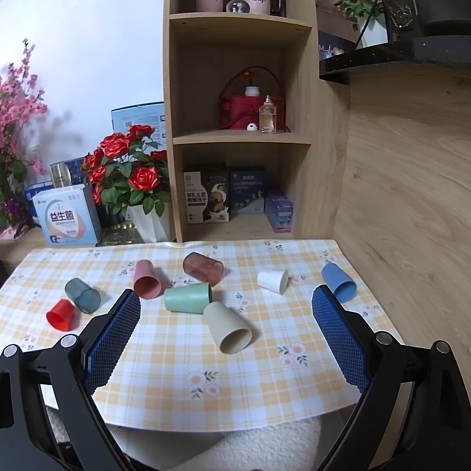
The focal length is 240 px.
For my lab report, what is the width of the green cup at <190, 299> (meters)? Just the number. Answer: 0.064
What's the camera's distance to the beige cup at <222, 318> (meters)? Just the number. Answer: 0.447
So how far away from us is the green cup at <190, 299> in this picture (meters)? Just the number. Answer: 0.505
